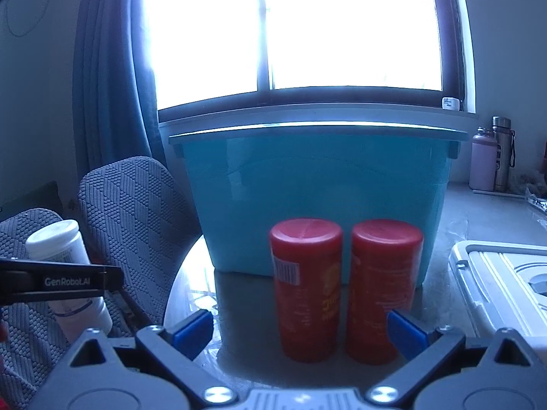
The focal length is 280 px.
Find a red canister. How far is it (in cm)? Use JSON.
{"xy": [305, 247], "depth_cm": 17.1}
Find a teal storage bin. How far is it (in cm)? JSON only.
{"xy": [255, 176], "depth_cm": 27.1}
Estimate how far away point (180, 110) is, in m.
1.015
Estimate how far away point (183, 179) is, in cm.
102.2
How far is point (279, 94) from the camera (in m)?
0.962
